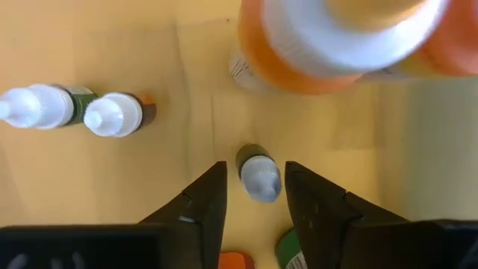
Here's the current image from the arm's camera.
Q1. If the white cap near (113,114) and the small white-capped bottle near (259,172) swapped places, on which side of the small white-capped bottle near (259,172) would the white cap near (113,114) then be in the image, left or right?
A. right B. left
A1. A

Q2. Reading the scene left to right like a line of text, which comes first, the white cap near (113,114) or the small white-capped bottle near (259,172)?
A. the small white-capped bottle B. the white cap
A2. B

